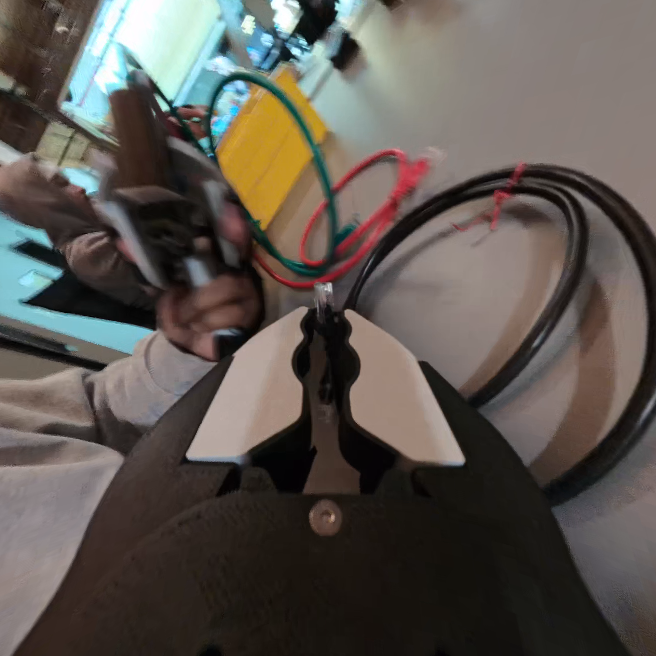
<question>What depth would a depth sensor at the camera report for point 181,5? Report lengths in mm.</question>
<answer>4399</answer>
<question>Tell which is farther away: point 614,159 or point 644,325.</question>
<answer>point 614,159</answer>
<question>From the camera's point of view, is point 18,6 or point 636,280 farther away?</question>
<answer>point 18,6</answer>
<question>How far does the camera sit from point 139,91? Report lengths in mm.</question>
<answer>121</answer>
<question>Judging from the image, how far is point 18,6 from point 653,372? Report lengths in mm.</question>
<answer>6261</answer>
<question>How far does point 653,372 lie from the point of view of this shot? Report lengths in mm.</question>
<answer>81</answer>
